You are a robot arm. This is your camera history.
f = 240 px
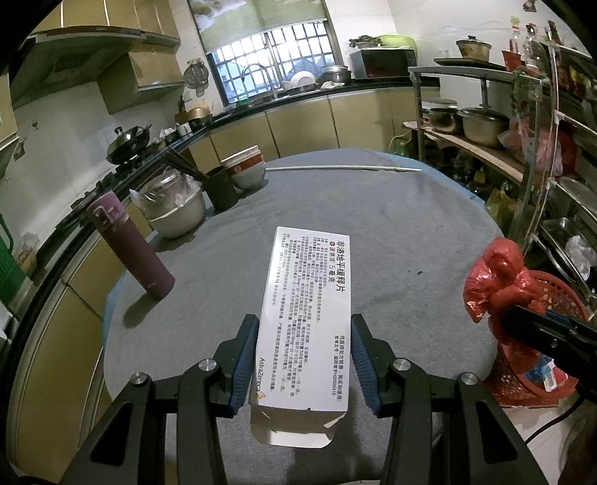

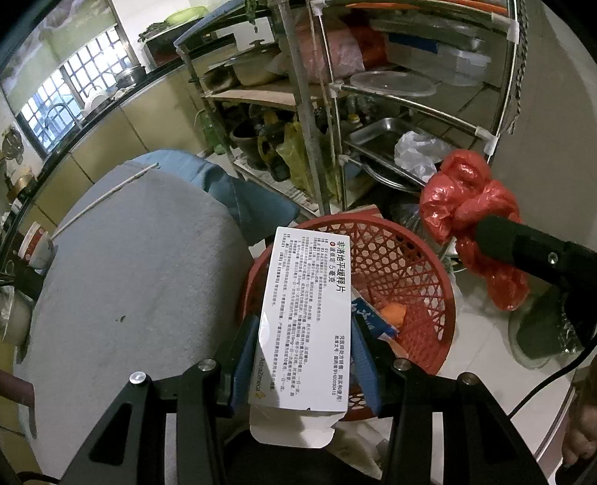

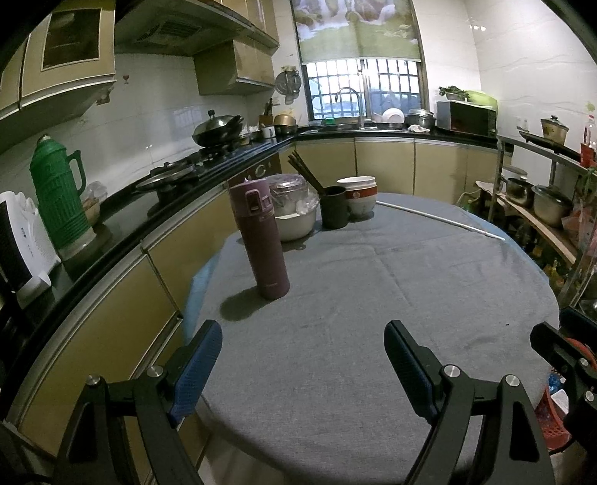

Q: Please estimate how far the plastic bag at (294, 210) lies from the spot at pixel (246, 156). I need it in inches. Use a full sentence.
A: A string stretched from the plastic bag at (294, 210) to the spot at pixel (246, 156) would measure 23.2 inches.
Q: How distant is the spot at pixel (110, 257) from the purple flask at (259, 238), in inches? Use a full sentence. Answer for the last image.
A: From the purple flask at (259, 238) to the spot at pixel (110, 257) it is 12.7 inches.
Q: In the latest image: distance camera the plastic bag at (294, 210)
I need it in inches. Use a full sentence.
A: Judging by eye, the plastic bag at (294, 210) is 22.4 inches from the camera.
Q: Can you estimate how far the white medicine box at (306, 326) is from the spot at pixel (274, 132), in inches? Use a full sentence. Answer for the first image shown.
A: The distance of the spot at pixel (274, 132) from the white medicine box at (306, 326) is about 62.7 inches.
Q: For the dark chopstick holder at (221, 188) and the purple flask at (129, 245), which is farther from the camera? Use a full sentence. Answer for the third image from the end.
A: From the camera's viewpoint, the farther of the dark chopstick holder at (221, 188) and the purple flask at (129, 245) is the dark chopstick holder.
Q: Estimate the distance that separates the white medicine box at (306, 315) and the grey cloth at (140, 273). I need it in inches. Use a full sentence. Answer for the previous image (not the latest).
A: Going straight from the white medicine box at (306, 315) to the grey cloth at (140, 273) covers 9.8 inches.
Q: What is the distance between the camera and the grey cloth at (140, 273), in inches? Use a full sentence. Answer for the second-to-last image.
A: Looking through the camera, the grey cloth at (140, 273) is about 10.0 inches away.
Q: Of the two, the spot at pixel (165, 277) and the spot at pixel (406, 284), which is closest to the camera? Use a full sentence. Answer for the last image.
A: Out of the spot at pixel (165, 277) and the spot at pixel (406, 284), closest to the camera is the spot at pixel (406, 284).
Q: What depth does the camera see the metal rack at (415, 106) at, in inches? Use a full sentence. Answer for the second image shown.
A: The depth of the metal rack at (415, 106) is 11.9 inches.
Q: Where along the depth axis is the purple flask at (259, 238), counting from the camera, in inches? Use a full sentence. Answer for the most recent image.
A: Judging by eye, the purple flask at (259, 238) is 15.0 inches from the camera.
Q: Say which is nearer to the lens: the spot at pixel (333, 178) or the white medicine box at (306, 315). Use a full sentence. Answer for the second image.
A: Of the spot at pixel (333, 178) and the white medicine box at (306, 315), the lower depth value goes to the white medicine box at (306, 315).
